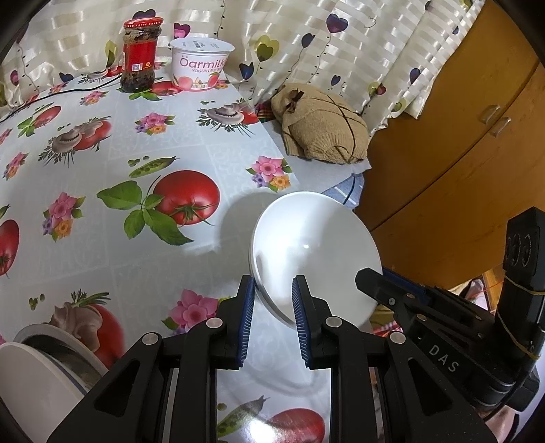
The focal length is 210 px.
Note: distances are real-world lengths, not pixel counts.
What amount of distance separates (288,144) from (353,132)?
177mm

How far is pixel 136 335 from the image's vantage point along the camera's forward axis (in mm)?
120

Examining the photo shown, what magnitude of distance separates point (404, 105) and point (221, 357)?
0.842 meters

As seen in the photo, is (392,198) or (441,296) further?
(392,198)

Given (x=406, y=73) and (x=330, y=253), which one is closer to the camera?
(x=330, y=253)

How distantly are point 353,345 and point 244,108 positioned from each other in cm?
34.2

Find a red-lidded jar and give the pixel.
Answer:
(140,55)

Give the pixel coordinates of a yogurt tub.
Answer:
(200, 66)

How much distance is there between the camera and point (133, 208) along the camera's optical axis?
16.9 centimetres

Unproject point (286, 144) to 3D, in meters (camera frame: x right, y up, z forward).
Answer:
(0.036, 0.199, 0.519)

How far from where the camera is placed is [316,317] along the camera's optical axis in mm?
81

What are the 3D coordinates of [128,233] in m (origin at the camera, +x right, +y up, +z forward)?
(-0.128, -0.010, 0.157)

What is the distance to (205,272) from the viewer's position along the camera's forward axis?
0.168 metres

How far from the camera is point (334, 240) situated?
18.6cm

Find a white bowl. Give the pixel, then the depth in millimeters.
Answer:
(314,245), 189 millimeters

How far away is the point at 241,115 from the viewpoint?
298 millimetres

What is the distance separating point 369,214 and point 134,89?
37.68 inches

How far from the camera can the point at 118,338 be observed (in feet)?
0.367

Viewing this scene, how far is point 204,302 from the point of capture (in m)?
0.155
